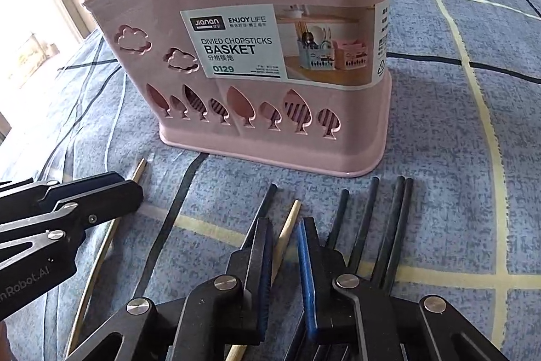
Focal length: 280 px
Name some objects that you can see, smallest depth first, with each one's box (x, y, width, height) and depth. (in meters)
- wooden chopstick: [65, 158, 82, 200], 0.102 m
- black chopstick: [348, 176, 32, 98], 0.115 m
- black chopstick: [240, 183, 38, 67], 0.136 m

